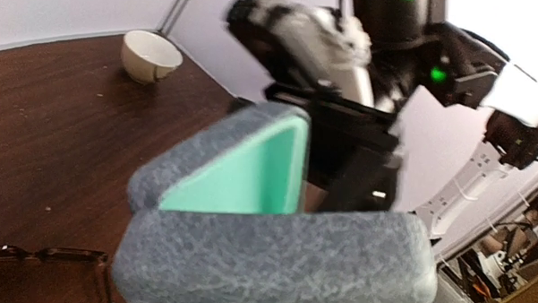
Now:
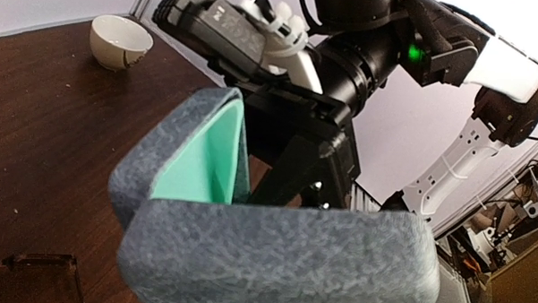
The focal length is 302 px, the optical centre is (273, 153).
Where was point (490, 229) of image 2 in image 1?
[500, 253]
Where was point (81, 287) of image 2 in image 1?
[108, 284]
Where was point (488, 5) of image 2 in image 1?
[501, 32]
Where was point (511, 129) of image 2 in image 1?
[520, 153]
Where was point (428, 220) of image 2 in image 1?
[438, 239]
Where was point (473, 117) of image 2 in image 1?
[484, 141]
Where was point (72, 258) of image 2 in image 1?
[102, 255]
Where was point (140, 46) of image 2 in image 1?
[170, 62]
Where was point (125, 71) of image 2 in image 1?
[154, 85]
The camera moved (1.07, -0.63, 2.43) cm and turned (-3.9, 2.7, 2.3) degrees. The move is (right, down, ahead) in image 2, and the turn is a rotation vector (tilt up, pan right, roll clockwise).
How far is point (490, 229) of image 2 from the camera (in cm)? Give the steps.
Same point in image 1: (500, 253)
Lens distortion: too large to triangulate
Estimated depth ~ 107.8 cm
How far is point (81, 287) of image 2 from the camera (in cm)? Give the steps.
Same point in image 1: (108, 284)
Lens distortion: too large to triangulate
Estimated depth ~ 22.5 cm
